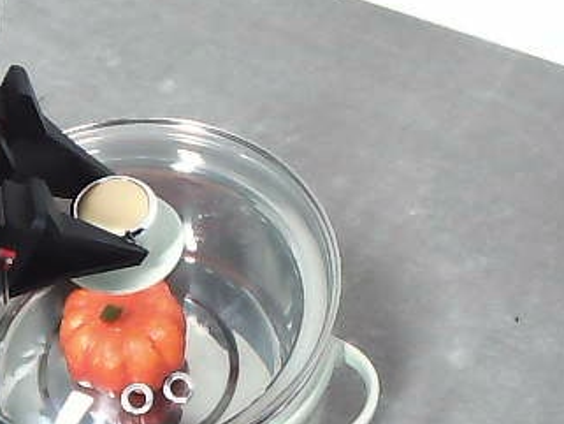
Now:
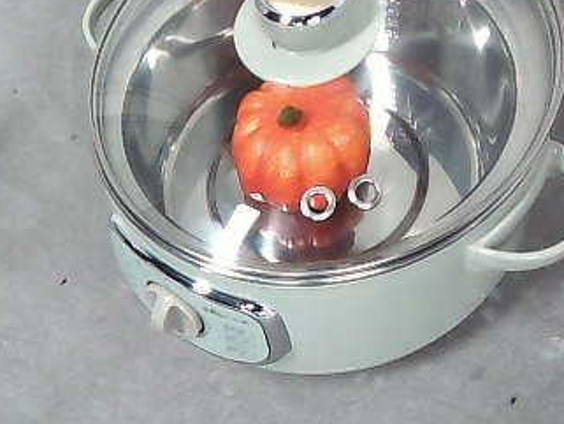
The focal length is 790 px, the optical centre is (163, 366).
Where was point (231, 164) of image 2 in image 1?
[60, 353]
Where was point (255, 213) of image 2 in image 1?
[85, 399]
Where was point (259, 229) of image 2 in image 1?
[90, 412]
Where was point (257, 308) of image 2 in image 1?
out of view
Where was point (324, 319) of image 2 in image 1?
out of view
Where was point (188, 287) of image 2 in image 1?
out of view
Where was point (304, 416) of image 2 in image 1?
out of view
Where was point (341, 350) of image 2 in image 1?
out of view
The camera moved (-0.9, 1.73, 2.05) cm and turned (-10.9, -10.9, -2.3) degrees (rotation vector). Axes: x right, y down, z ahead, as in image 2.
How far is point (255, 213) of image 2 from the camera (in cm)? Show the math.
Same point in image 1: (85, 399)
Lens distortion: small
Corrected for the turn = (85, 399) rotated by (10.9, 10.9, 2.3) degrees = (238, 247)
Shift in y = 247 − 213 = 34 px
Pixels from centre = 247 − 366 = -119 px
Depth = (focal length × move down − pixels from centre × move ahead) / shift = (790 × 1.73 − (-119) × 2.05) / 34 = (1366.7 − (-243.95)) / 34 = 1610.65 / 34 = 47.4 cm
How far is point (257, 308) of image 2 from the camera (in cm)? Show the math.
Same point in image 1: out of view, so can't triangulate
Depth by eye ≈ 39.8 cm
